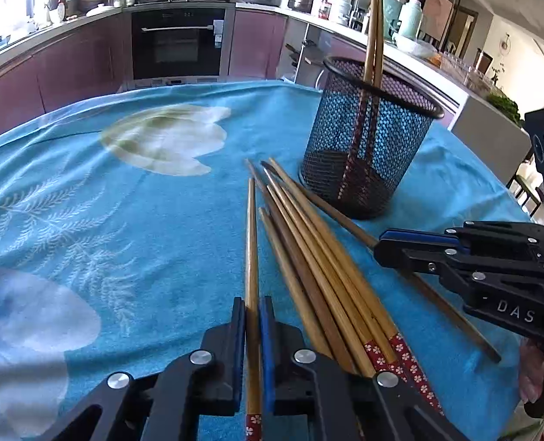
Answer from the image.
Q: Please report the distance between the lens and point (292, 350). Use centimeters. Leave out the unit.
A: 8.7
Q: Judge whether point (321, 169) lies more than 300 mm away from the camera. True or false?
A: False.
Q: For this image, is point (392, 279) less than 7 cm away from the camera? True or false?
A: False.
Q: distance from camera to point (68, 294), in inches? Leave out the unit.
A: 4.5
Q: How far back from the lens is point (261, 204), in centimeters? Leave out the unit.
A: 18.8
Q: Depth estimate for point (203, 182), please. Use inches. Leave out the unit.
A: 7.6
